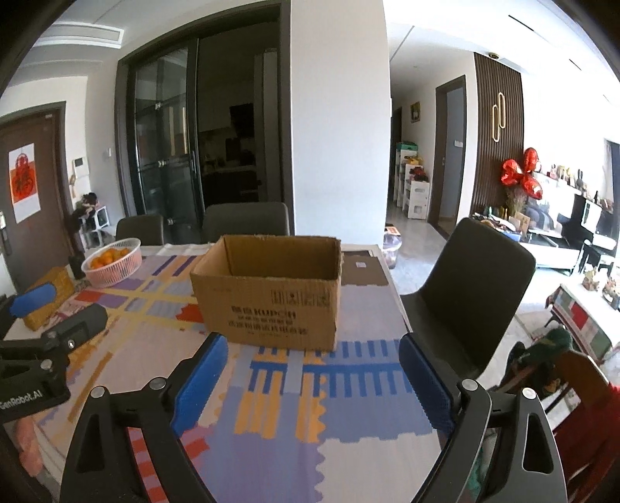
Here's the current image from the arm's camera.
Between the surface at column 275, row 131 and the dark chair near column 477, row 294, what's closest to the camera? the dark chair near column 477, row 294
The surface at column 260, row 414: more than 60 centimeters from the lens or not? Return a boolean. false
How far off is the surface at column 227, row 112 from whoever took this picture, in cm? 294.3 centimeters
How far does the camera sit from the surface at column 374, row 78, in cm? 106.2 centimeters
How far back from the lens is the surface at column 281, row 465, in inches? 8.5 inches
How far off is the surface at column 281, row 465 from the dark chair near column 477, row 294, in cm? 67.3 centimeters
